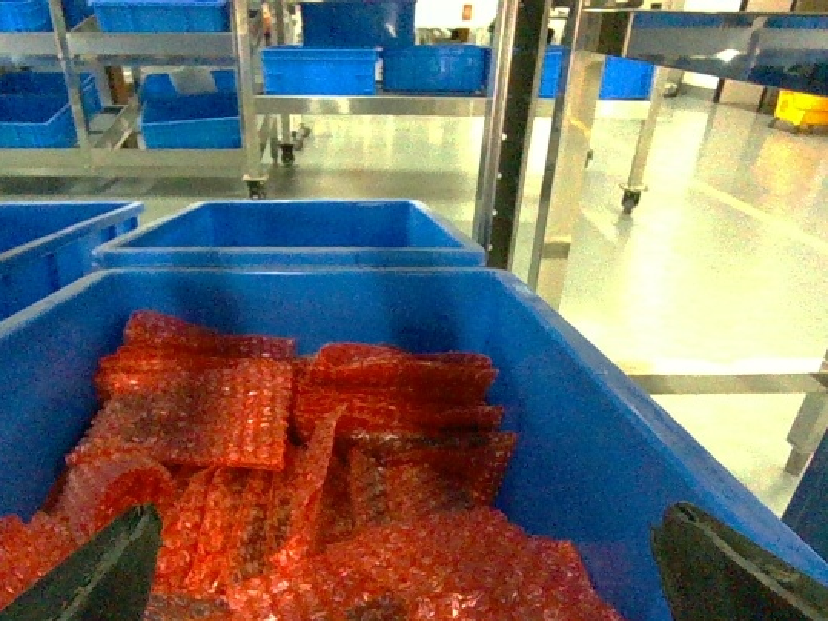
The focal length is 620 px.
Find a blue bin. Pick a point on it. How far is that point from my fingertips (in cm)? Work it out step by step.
Where the fingertips would meet: pixel (401, 523), depth ≈ 10.1 cm
Blue bin: pixel (277, 234), depth ≈ 97.3 cm
Ahead = object depth - fingertip depth = 97.3 - 10.1 = 87.2 cm
Right of the fingertips ≈ -11.8 cm
Down from the fingertips ≈ -25.9 cm
Straight-line distance = √(ahead² + right² + down²) = √(87.2² + (-11.8)² + (-25.9)²) = 91.7 cm
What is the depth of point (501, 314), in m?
0.47
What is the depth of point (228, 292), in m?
0.52
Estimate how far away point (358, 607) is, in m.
0.25
